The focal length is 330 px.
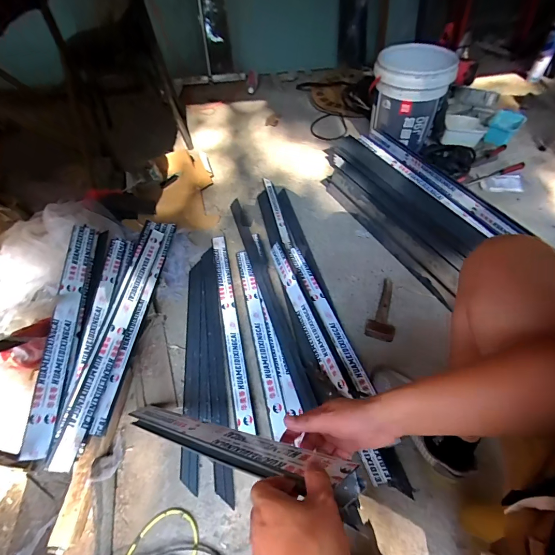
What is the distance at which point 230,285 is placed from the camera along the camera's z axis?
1.083 meters

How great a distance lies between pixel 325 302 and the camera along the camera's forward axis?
100.5 cm

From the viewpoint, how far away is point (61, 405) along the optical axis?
0.828 meters

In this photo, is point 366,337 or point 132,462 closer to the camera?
point 132,462

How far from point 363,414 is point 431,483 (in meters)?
0.469

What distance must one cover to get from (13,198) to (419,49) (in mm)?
1927

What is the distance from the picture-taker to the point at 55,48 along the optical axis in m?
1.166

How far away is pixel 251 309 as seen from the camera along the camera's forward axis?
1029mm

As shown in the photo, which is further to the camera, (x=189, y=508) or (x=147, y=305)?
(x=147, y=305)

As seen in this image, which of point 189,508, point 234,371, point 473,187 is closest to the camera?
point 189,508

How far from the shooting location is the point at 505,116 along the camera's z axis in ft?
5.788

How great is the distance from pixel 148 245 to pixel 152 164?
0.556 meters

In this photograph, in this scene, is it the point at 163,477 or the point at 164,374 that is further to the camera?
the point at 164,374

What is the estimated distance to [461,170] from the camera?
142.6cm

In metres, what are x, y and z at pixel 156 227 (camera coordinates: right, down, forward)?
(-0.439, -0.183, 1.202)

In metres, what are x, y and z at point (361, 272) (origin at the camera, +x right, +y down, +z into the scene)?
(0.281, -0.017, 1.114)

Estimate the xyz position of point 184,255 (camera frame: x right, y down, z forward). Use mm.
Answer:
(-339, -80, 1202)

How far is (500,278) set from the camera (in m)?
0.491

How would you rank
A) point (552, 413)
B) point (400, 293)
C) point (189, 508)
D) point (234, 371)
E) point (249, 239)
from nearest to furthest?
1. point (552, 413)
2. point (189, 508)
3. point (234, 371)
4. point (400, 293)
5. point (249, 239)

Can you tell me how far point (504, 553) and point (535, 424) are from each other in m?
0.198

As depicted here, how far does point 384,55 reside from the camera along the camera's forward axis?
1.461 meters

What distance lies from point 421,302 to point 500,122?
4.454 feet

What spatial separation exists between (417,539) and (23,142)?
1.892 metres
